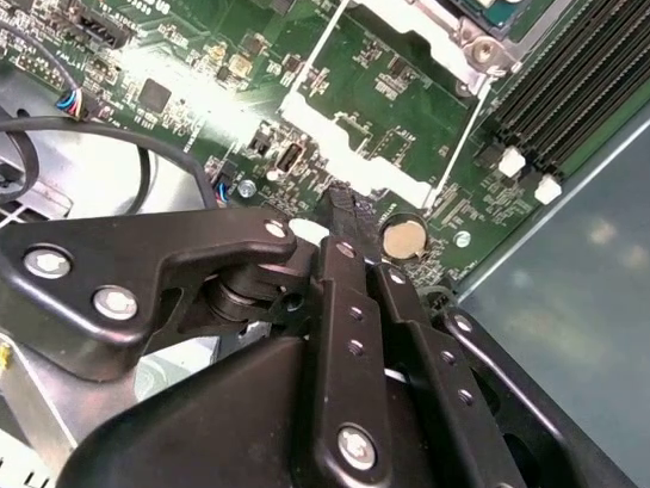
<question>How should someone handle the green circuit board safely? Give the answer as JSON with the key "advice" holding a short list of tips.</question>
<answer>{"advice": ["Turn off and unplug the power first", "Ground yourself to avoid static discharge", "Hold the board by its edges"]}</answer>
<question>How much distance separates the camera from the surface at (577, 275)? Roughly is fine.</question>
<answer>220mm</answer>
<question>Give me the direct distance from the coin battery at pixel (404, 238) to the spot at pixel (382, 100). Roughly is fine.</question>
<answer>61mm</answer>
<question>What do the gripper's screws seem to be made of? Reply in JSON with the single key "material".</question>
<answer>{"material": "metal"}</answer>
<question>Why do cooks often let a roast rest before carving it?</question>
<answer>So it keeps more of its juices</answer>
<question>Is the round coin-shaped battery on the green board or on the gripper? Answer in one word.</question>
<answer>Board</answer>
